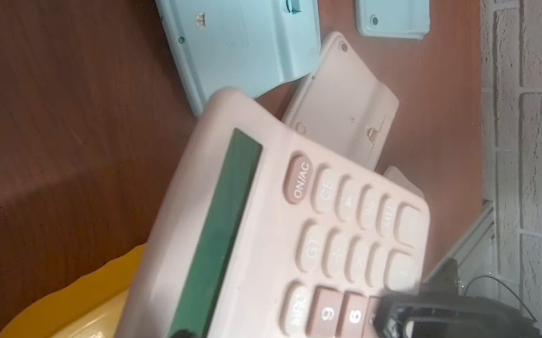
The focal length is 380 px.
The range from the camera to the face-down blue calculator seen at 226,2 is 24.5 centimeters.
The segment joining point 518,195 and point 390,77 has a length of 45.7 centimeters.
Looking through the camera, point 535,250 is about 69.9 centimeters away.
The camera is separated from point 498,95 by 66.4 centimeters.
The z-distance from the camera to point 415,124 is 49.0 centimeters.
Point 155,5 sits 24.8 centimeters from the camera.
